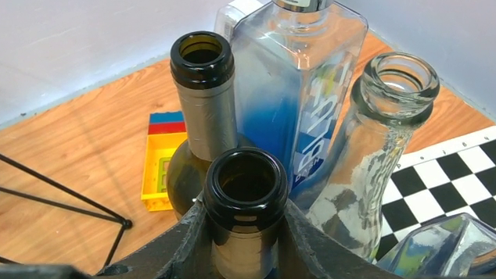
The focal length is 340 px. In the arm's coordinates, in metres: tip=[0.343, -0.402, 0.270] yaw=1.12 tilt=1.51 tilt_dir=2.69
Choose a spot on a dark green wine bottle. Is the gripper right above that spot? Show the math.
Dark green wine bottle: pixel (246, 189)
Where the gripper would land: (246, 205)
Error right in the picture: about 0.000 m
Error up in the picture: about -0.005 m, ignoring height (the point only appears above the landing spot because of the viewpoint)
Picture right, in the arm's axes = (cos(yaw), sin(yaw)) = (cos(1.12), sin(1.12)) = (0.436, 0.900)
Picture up, in the arm's axes = (-sin(yaw), cos(yaw)) = (-0.900, 0.436)
Move = error right * picture right + error up * picture up = 0.000 * (0.436, 0.900) + (-0.005) * (-0.900, 0.436) = (0.005, -0.002) m
Target = tip + move = (0.343, -0.402) + (0.005, -0.002) = (0.348, -0.404) m
Length of the move = sqrt(0.005^2 + (-0.002)^2) = 0.005 m
Lined up (within 0.02 m)? 0.005 < 0.02, so yes
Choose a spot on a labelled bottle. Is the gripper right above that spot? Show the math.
Labelled bottle: pixel (200, 52)
Where the gripper would land: (246, 205)
Error right in the picture: about -0.020 m
Error up in the picture: about 0.056 m
Picture right, in the arm's axes = (cos(yaw), sin(yaw)) = (cos(1.12), sin(1.12)) = (0.436, 0.900)
Picture up, in the arm's axes = (-sin(yaw), cos(yaw)) = (-0.900, 0.436)
Move = error right * picture right + error up * picture up = -0.020 * (0.436, 0.900) + 0.056 * (-0.900, 0.436) = (-0.059, 0.006) m
Target = tip + move = (0.343, -0.402) + (-0.059, 0.006) = (0.284, -0.396) m
Length of the move = sqrt((-0.059)^2 + 0.006^2) = 0.059 m
Lined up (within 0.02 m)? 0.059 >= 0.02, so no
